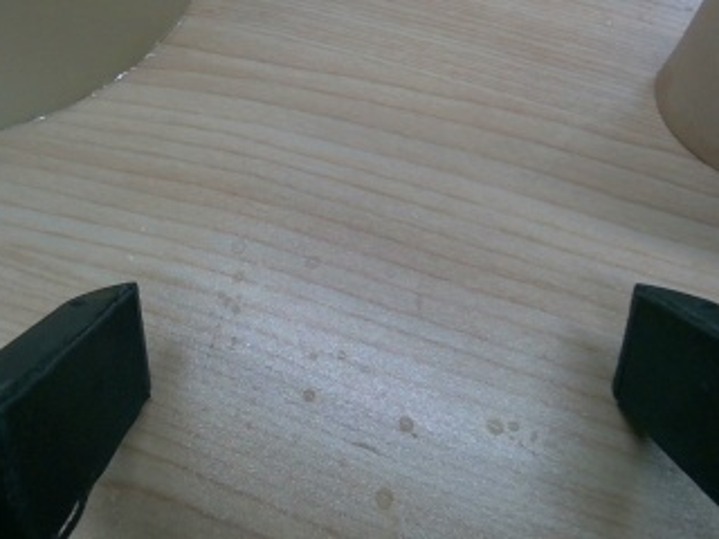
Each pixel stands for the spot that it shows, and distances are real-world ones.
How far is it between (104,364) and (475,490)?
68mm

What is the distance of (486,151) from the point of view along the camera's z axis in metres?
0.126

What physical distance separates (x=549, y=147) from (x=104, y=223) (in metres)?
0.112

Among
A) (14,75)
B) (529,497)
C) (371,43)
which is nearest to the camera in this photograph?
(529,497)

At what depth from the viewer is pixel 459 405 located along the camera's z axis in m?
0.097

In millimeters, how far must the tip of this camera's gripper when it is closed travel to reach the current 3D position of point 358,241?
13

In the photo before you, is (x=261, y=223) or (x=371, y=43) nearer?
(x=261, y=223)

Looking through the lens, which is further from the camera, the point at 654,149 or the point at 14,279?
the point at 654,149

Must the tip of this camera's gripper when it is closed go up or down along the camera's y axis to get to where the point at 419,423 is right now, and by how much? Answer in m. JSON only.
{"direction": "down", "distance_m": 0.023}

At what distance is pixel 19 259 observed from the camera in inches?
4.23

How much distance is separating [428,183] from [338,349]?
47mm

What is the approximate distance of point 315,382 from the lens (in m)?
0.098

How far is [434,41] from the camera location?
14.4 cm

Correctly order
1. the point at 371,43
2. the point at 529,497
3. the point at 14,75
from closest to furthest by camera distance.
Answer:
the point at 529,497, the point at 14,75, the point at 371,43

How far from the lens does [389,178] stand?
121 mm

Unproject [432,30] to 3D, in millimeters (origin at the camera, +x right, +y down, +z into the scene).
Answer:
(22, -71, 146)

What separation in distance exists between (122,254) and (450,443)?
82 mm

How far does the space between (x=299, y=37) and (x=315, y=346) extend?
0.312ft

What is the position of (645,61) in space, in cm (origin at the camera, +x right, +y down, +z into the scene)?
(8.2, -5.9, 14.2)

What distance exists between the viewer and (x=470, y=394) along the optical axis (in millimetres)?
98

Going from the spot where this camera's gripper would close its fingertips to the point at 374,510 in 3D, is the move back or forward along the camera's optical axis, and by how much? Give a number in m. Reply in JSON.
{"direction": "back", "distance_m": 0.025}

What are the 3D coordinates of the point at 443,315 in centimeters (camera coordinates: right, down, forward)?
(1.8, 1.0, 10.5)

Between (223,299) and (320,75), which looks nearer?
(223,299)

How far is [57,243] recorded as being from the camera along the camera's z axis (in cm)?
11.0

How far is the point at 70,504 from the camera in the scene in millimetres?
62

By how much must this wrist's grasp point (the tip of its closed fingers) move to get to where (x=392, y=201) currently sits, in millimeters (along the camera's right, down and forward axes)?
(4, -23, 5)
